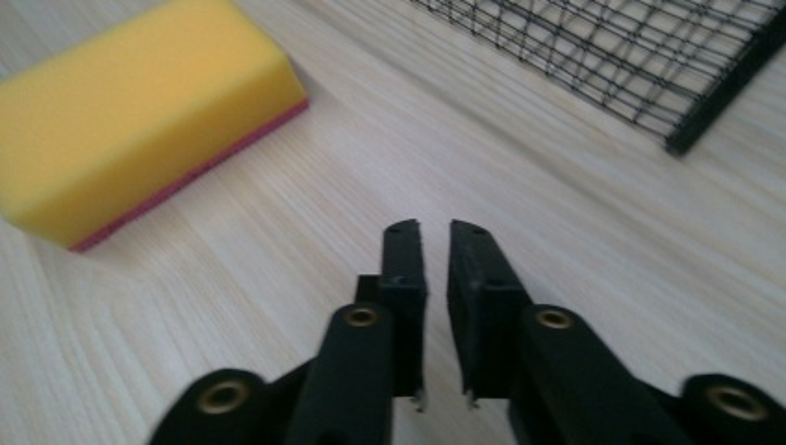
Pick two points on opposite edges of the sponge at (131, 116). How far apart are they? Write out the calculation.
Real size ≈ 7.1 cm
Edge pixels: (84, 43), (178, 188)
Size in the image = √((178 − 84)² + (188 − 43)²) = 173 px
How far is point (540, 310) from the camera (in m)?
0.07
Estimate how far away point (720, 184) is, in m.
0.14
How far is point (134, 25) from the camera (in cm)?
16.6
